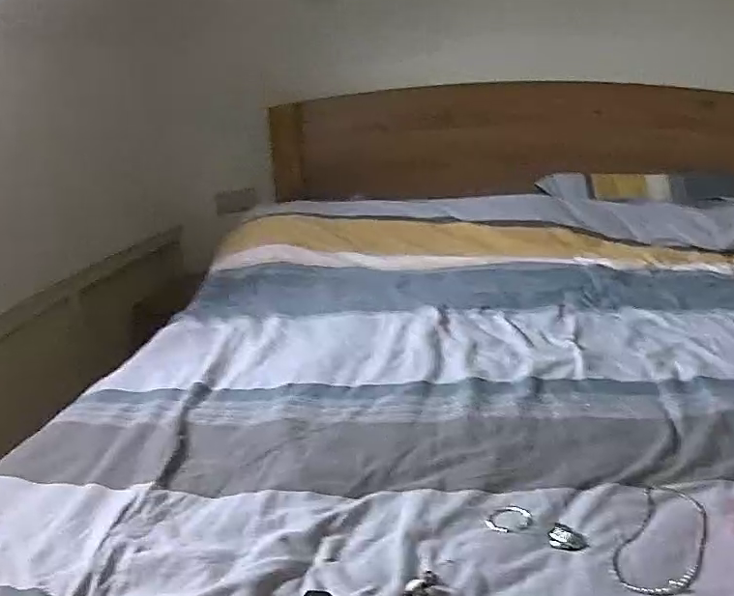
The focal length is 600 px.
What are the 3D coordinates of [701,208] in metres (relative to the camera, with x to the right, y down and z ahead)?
(0.983, -0.319, 1.603)

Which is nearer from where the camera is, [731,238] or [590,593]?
[590,593]

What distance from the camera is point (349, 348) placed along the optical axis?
1003 mm

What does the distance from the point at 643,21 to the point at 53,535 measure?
209.4 centimetres

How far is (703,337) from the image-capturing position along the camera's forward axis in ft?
2.923

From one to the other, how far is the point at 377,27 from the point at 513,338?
1460 millimetres

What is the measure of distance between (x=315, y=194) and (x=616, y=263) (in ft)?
3.642

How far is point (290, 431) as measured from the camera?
0.735m

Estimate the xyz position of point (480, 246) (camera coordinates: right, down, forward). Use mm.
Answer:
(289, -136, 1541)

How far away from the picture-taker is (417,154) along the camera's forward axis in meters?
1.986

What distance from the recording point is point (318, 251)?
1.598 meters

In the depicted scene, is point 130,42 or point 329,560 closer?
point 329,560

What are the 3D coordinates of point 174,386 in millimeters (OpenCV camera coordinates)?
(-316, 126, 928)

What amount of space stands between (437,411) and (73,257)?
1451mm

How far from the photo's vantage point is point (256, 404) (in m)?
0.827

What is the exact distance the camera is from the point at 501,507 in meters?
0.532

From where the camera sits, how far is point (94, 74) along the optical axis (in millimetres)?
1753

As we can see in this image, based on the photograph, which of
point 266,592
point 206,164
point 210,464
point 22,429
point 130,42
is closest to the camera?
point 266,592

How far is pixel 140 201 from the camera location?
6.796 ft

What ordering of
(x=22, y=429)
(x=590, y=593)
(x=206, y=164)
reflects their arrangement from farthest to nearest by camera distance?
(x=206, y=164) > (x=22, y=429) > (x=590, y=593)

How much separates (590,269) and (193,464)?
1000 mm

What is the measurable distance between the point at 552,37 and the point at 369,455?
1700 mm

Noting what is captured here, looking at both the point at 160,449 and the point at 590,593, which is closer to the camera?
the point at 590,593
